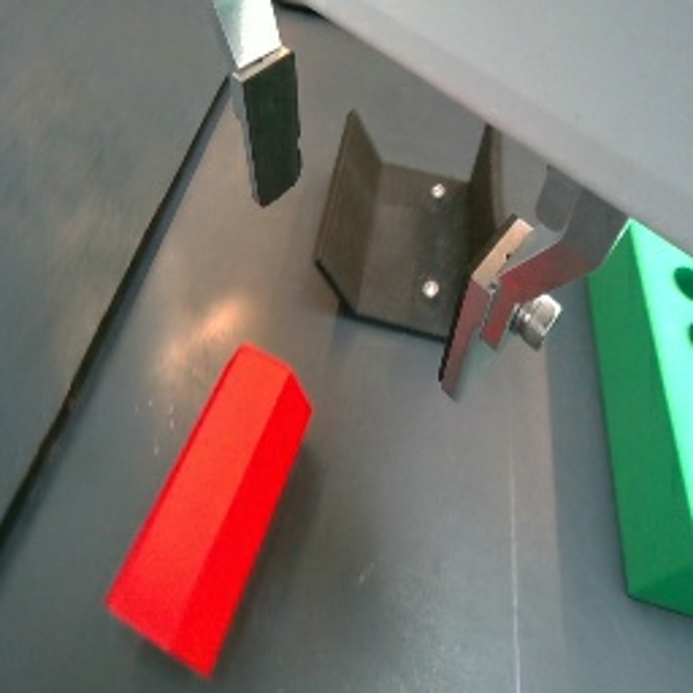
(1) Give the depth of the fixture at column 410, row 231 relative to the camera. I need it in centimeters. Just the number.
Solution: 30.4
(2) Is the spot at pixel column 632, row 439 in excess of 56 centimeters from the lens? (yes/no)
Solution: No
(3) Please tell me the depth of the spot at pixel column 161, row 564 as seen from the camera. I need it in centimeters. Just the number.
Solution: 16.2
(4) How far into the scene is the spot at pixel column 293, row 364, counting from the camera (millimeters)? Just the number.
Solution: 258
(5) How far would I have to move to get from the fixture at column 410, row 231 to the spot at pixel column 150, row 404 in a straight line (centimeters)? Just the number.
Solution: 19.2
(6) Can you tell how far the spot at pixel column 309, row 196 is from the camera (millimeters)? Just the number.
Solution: 323
